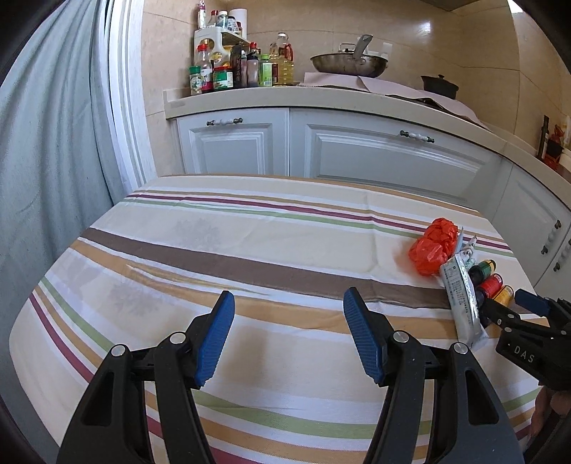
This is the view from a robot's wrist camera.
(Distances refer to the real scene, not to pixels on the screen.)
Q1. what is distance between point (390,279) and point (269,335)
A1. 134 millimeters

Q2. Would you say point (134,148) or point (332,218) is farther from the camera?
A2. Point (134,148)

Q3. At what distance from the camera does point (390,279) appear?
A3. 208 millimeters

